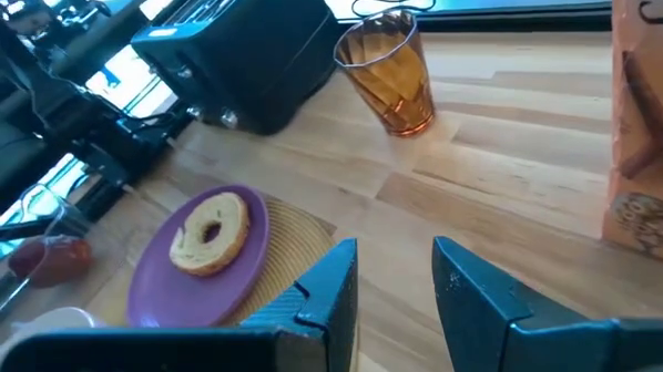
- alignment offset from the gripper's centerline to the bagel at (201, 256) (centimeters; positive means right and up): -19.5, -15.8
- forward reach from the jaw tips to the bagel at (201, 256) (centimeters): 26.1
